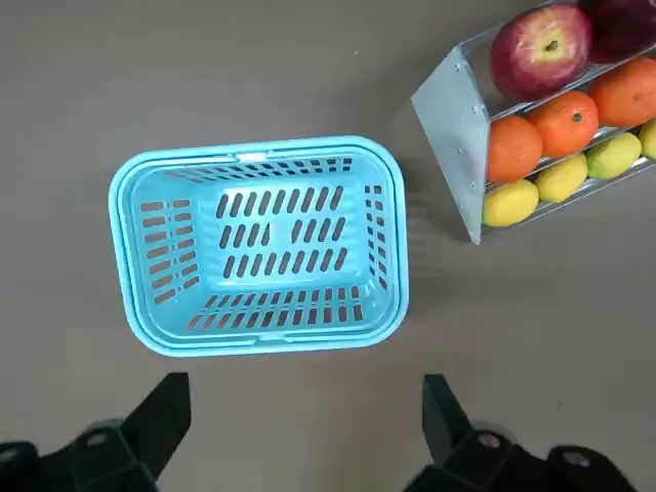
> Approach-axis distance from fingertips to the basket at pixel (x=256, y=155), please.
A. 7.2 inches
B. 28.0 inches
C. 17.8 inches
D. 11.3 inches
D.
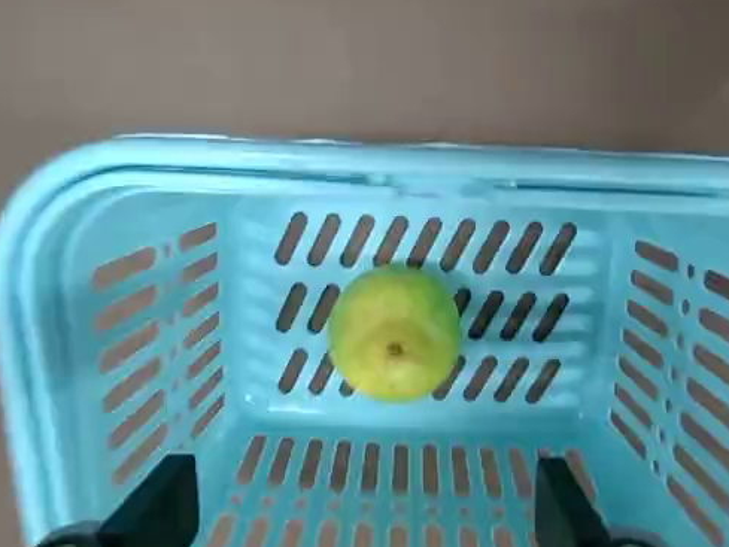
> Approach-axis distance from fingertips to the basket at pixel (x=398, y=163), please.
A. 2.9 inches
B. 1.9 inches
B.
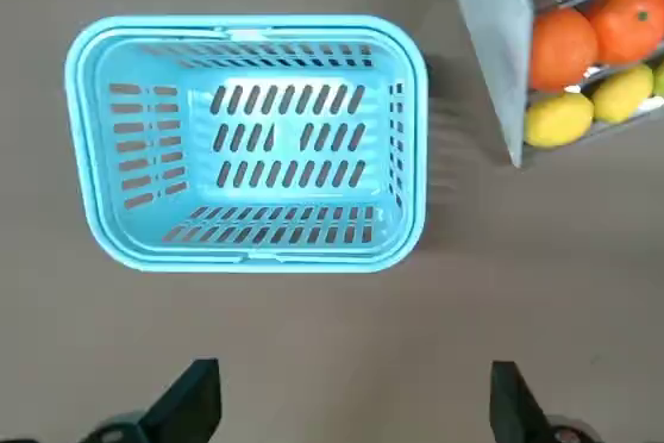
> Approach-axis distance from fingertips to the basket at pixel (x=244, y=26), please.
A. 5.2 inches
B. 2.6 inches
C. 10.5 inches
C.
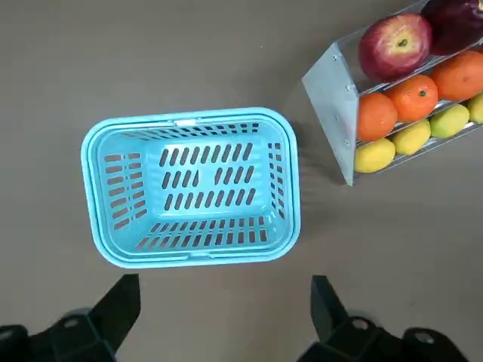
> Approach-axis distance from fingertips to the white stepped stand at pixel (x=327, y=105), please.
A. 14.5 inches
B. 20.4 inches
A.
